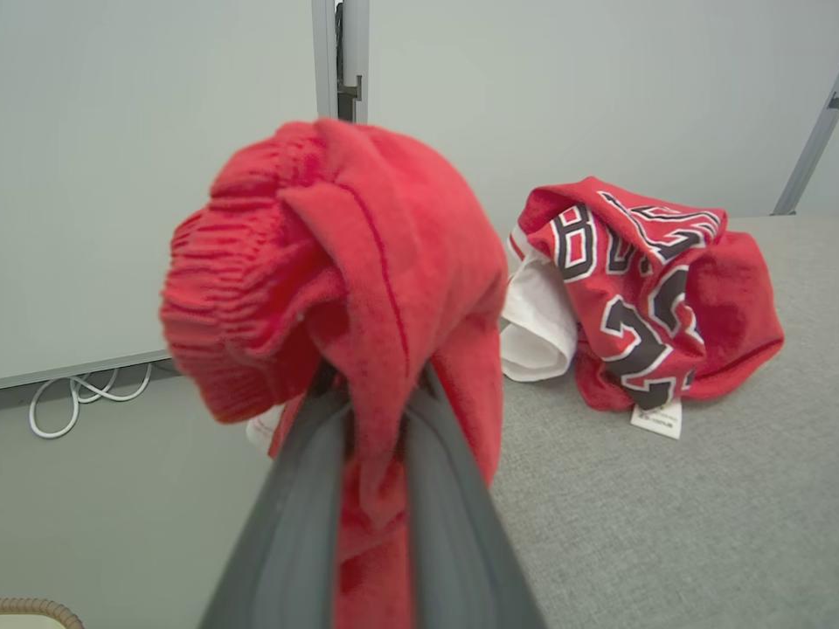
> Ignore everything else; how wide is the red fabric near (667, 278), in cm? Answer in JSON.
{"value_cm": 10.4}
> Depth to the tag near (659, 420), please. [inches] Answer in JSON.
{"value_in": 9.4}
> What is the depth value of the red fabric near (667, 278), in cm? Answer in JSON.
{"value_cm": 22.0}
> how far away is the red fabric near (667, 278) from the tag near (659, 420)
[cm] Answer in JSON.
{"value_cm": 8.2}
